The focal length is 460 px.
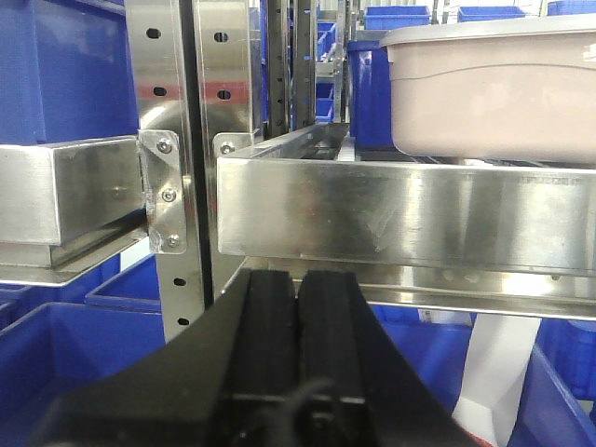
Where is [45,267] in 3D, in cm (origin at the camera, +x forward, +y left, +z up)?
(36.4, 19.0, -5.1)

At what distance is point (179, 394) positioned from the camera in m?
0.062

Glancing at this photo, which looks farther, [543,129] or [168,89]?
[543,129]

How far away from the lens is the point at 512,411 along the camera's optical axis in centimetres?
87.1

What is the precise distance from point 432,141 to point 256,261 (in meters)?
0.328

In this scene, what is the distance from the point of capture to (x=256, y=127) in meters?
0.440

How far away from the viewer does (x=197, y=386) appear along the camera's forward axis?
2.53 inches

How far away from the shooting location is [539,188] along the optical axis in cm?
28.5

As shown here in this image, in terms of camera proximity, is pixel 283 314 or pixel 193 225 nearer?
pixel 283 314

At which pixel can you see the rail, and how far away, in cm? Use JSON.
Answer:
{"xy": [399, 220], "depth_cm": 30.2}

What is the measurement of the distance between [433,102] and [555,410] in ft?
1.820

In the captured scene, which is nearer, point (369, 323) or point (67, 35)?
point (369, 323)

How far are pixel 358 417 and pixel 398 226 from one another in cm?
24.5

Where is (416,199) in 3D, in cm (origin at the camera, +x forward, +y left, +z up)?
(29.7, -8.4, 0.2)

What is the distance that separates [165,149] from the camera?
1.425ft

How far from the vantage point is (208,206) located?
0.456 metres

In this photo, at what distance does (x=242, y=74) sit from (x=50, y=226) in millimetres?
199

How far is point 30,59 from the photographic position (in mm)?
435
